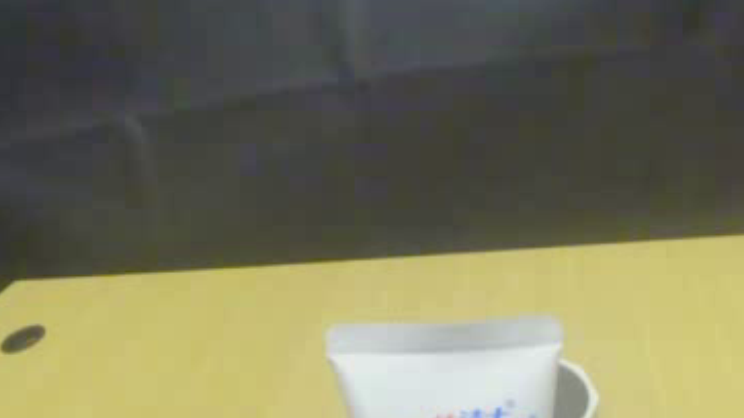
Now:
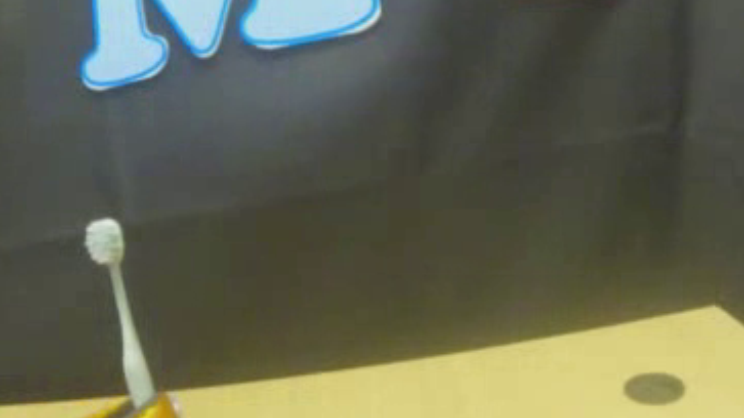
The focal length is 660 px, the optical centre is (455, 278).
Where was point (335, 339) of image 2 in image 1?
[575, 216]
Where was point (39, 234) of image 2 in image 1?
[252, 87]
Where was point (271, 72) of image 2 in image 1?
out of view
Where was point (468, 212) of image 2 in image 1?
[730, 94]
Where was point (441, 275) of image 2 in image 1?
[695, 158]
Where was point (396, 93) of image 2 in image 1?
out of view
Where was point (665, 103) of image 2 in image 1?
out of view
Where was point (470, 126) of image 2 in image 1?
[738, 5]
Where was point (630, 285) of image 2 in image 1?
out of view
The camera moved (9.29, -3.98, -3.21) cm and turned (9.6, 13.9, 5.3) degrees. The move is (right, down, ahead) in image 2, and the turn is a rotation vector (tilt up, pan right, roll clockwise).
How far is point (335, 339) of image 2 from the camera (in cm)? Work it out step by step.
In image 1: (575, 216)
Lens distortion: too large to triangulate
Depth ≈ 74.8 cm
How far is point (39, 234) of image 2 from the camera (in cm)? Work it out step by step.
In image 1: (252, 87)
Lens distortion: too large to triangulate
Depth ≈ 67.8 cm
